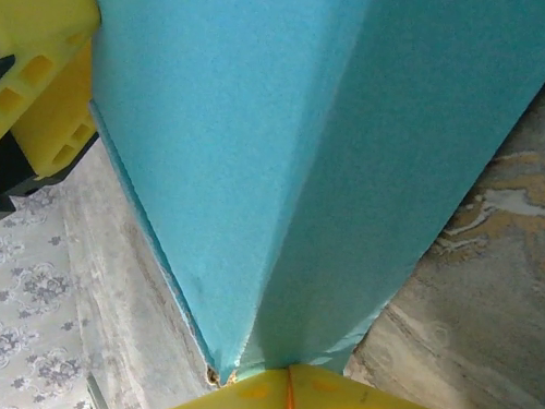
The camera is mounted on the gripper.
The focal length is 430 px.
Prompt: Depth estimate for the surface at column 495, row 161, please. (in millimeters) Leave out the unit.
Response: 62

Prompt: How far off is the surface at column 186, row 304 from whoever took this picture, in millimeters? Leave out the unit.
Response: 106

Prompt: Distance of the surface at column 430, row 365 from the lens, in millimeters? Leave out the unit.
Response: 77

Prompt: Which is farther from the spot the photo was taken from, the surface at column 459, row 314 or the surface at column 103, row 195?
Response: surface at column 103, row 195

